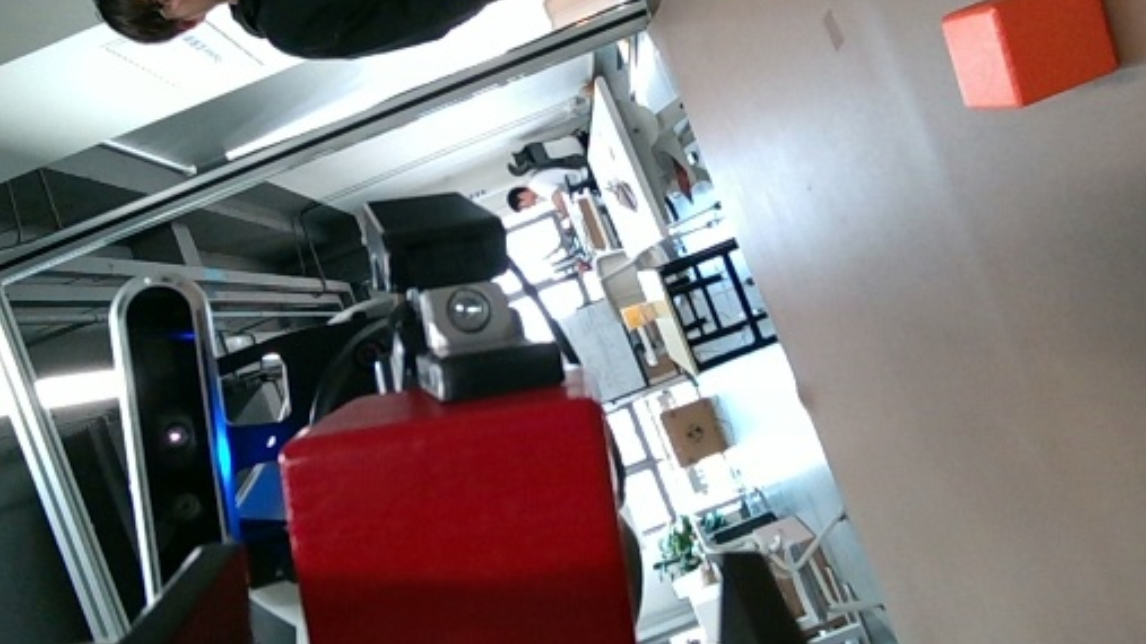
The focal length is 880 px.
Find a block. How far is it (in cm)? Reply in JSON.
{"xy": [462, 561], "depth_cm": 13.5}
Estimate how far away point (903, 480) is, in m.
1.01
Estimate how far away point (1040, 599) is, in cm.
73.4
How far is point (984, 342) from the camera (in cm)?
65.5
